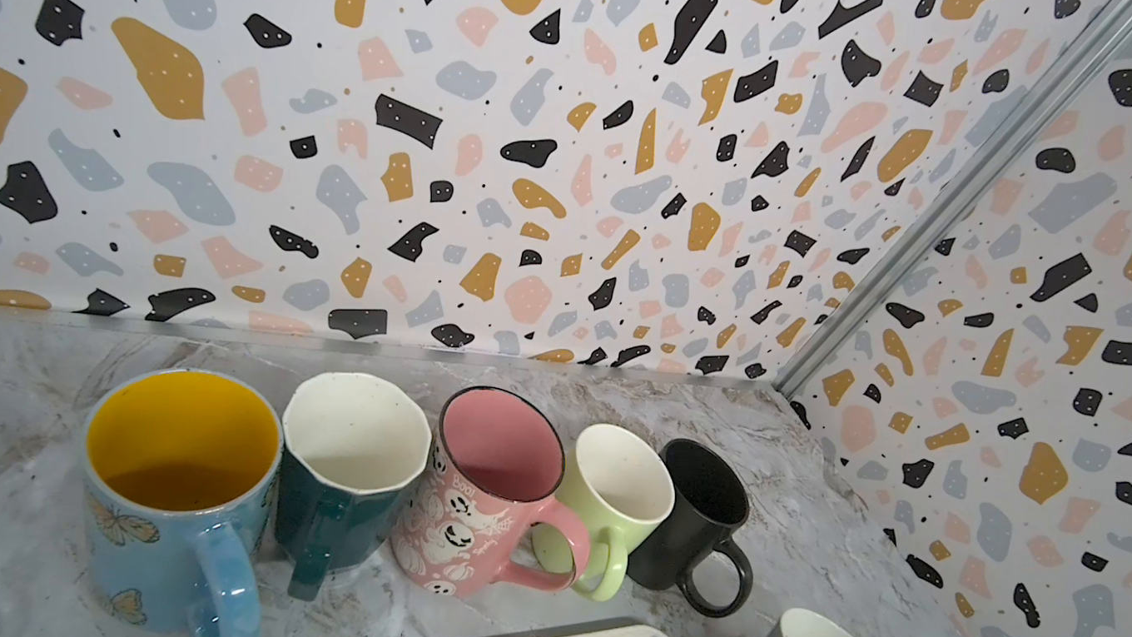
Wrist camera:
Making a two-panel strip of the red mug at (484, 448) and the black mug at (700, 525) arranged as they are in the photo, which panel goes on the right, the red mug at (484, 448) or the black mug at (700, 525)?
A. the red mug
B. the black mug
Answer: B. the black mug
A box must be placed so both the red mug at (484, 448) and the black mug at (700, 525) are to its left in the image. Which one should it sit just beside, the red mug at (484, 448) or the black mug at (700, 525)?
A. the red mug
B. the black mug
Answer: B. the black mug
